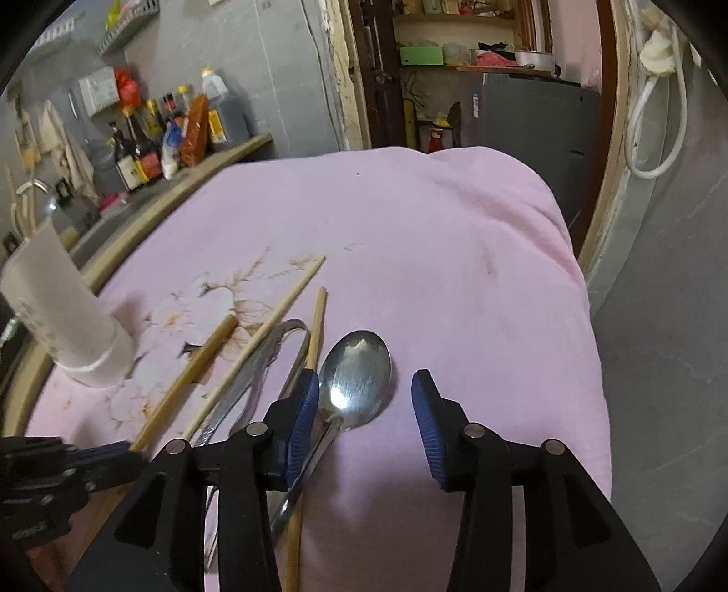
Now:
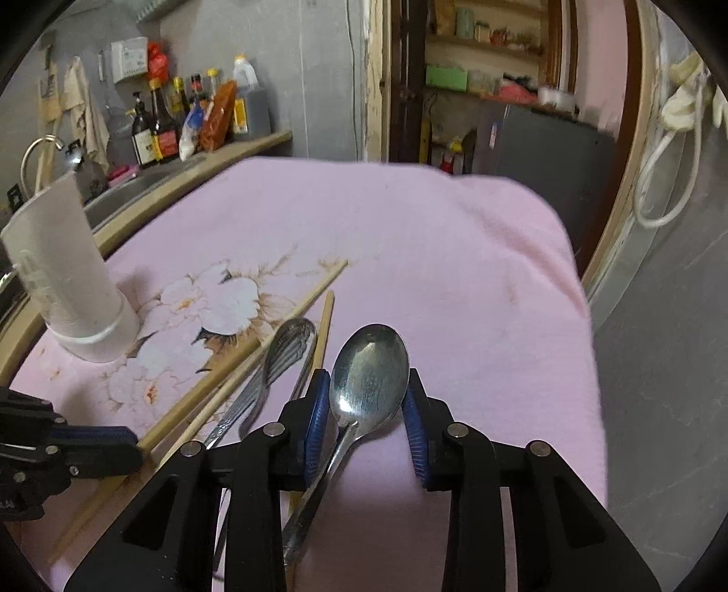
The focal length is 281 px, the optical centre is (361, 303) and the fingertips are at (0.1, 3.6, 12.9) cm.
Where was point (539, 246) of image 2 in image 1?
[520, 210]
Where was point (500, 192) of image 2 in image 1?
[476, 161]
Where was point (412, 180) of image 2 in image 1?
[384, 163]
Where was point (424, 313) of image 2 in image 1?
[400, 295]
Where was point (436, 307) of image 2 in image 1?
[412, 289]
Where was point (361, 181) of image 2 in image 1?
[333, 173]
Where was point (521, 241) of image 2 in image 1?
[500, 207]
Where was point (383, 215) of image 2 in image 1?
[355, 204]
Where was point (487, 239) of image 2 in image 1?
[463, 211]
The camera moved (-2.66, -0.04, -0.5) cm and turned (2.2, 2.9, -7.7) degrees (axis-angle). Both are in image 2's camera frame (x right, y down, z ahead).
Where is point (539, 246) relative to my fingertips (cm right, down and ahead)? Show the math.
Same point in image 1: (520, 210)
Lens distortion: too large to triangulate
Estimated depth ≈ 20.3 cm
Right of the camera ≈ 15.4 cm
Down from the camera ≈ -5.0 cm
From the fingertips = (right, down, depth) − fingertips = (15.4, -5.0, 20.3) − (0.1, 3.6, 12.9) = (15.3, -8.6, 7.4) cm
Between the fingers? no
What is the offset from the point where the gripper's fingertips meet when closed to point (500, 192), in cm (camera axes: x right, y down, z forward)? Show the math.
Same point in image 1: (476, 161)
Lens distortion: noticeable, but triangulation still works here
With the camera's turn undone = (476, 161) rotated by (-2.2, -2.9, 7.7) degrees = (474, 192)
Shift in x = 474 − 500 = -26 px
Pixels from centre = 474 − 361 = 113 px
Depth = (focal length × move right − pixels from centre × move ahead) ÷ shift = (281 × (-2.66) − 113 × (-0.5)) ÷ (-26) = (-747.46 − (-56.5)) ÷ (-26) = -690.96 ÷ (-26) = 26.6 cm
Right of the camera ≈ 15.6 cm
Down from the camera ≈ -12.3 cm
From the fingertips = (right, down, depth) − fingertips = (15.6, -12.3, 26.6) − (0.1, 3.6, 12.9) = (15.5, -15.9, 13.7) cm
Between the fingers? no
